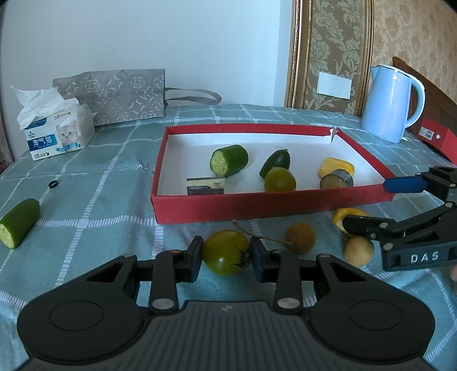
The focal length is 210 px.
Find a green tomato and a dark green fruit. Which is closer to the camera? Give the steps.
Green tomato: pixel (225, 252), depth ≈ 12.9 cm
Dark green fruit: pixel (275, 163), depth ≈ 24.3 cm
Depths: 12.9 < 24.3
Closer: green tomato
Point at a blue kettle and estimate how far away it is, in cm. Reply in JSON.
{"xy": [391, 104], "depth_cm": 46.0}
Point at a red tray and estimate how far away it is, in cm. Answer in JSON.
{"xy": [257, 203], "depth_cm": 19.4}
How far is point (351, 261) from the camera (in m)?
0.16
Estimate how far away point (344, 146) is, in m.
0.35
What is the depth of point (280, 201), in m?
0.20
